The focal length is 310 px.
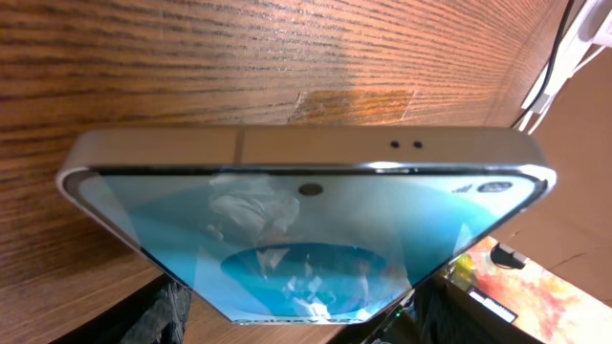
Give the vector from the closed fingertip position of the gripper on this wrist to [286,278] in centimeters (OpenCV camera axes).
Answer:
(-0.4, -0.7, -1.6)

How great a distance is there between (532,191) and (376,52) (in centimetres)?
8.7

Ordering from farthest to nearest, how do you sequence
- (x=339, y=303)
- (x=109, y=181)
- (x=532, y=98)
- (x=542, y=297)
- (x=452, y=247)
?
1. (x=542, y=297)
2. (x=532, y=98)
3. (x=339, y=303)
4. (x=452, y=247)
5. (x=109, y=181)

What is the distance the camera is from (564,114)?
697mm

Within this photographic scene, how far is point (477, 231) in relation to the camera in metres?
0.063

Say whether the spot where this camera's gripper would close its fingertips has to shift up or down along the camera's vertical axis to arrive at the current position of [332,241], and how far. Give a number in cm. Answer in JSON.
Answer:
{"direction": "up", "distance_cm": 2.0}

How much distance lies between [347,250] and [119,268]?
0.071m

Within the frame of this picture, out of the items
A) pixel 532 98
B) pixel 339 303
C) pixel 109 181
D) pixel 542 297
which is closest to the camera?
pixel 109 181

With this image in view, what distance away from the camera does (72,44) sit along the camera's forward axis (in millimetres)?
56

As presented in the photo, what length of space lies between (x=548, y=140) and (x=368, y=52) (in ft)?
2.649

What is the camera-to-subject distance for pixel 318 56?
102 millimetres

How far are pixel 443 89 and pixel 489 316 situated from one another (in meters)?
0.161

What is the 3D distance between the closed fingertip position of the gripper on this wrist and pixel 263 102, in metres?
0.057

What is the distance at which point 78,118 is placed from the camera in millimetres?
63

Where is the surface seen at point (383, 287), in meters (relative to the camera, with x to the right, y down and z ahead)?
(0.022, 0.032, 0.087)

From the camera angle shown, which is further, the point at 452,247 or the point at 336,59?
the point at 336,59

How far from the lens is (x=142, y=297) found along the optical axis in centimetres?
7.1

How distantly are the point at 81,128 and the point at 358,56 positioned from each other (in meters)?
0.091

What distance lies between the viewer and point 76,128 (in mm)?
64

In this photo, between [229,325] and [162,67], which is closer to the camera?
[162,67]

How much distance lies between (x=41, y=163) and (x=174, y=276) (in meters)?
0.038

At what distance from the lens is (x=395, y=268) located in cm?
7.7

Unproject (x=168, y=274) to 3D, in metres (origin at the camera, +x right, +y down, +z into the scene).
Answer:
(-0.034, 0.025, 0.076)

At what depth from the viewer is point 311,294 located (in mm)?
90

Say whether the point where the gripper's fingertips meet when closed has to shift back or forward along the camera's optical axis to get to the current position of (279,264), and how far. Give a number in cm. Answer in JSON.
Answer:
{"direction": "back", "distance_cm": 2.3}

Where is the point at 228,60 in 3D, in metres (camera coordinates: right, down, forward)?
(-0.020, -0.029, 0.080)

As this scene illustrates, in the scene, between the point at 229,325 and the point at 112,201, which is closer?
the point at 112,201
